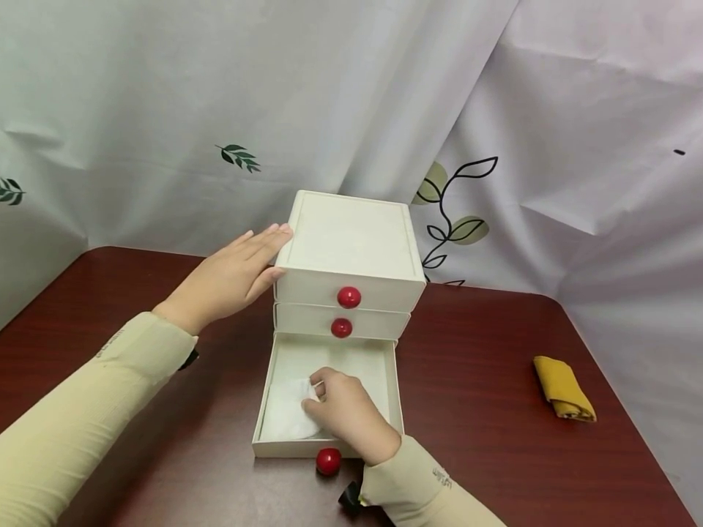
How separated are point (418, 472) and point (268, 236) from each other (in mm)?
342

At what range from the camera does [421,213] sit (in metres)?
0.621

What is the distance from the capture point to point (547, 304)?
0.744 metres

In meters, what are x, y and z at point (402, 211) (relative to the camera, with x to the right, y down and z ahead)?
(0.083, -0.094, 0.541)

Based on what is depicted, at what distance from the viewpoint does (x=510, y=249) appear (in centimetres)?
67.3

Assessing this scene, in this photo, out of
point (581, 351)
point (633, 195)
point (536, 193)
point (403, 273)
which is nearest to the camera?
point (403, 273)

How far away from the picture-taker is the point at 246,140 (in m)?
0.501

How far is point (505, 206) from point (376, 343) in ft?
1.193

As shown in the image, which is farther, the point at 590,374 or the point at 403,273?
the point at 590,374

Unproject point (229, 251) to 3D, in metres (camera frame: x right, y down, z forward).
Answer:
(-0.149, -0.017, 0.422)

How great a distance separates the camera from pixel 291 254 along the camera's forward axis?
424 mm

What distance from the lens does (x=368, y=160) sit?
52.9 centimetres

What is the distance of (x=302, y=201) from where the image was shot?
524 millimetres

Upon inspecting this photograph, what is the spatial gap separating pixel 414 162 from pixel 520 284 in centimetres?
41.4

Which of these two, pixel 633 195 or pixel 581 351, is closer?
pixel 633 195

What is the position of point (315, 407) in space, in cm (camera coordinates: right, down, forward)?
(-4.5, 19.7, 41.8)

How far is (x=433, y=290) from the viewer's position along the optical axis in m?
0.737

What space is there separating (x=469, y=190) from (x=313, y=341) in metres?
0.405

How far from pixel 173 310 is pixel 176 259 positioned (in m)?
0.332

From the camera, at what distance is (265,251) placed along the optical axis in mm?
416

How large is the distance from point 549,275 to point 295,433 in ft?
1.974

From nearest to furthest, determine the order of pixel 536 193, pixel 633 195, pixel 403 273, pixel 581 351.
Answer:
pixel 403 273 → pixel 633 195 → pixel 536 193 → pixel 581 351
